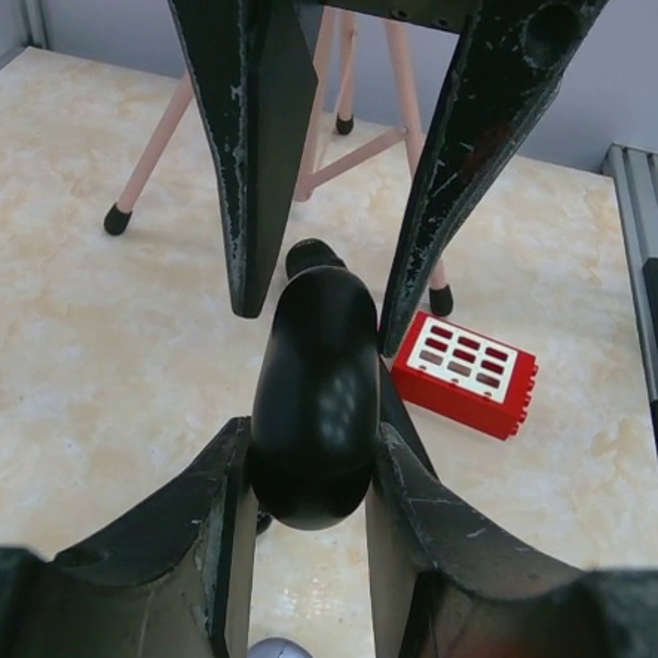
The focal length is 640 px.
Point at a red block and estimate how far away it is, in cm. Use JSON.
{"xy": [462, 375], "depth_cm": 46.6}
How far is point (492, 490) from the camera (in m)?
0.44
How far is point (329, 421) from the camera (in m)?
0.12
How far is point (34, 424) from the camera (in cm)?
43.6
